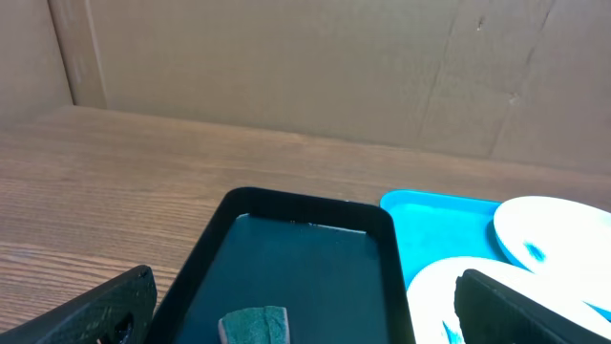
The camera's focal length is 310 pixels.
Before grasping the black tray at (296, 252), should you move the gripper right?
No
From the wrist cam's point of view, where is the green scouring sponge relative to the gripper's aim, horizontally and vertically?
Adjust 4 centimetres to the left and 13 centimetres down.
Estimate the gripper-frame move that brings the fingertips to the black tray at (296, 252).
The fingertips will meet the black tray at (296, 252) after a gripper-frame move of 1 centimetre to the left, 15 centimetres down and 19 centimetres forward.
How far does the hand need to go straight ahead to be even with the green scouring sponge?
About 8 centimetres along the axis.
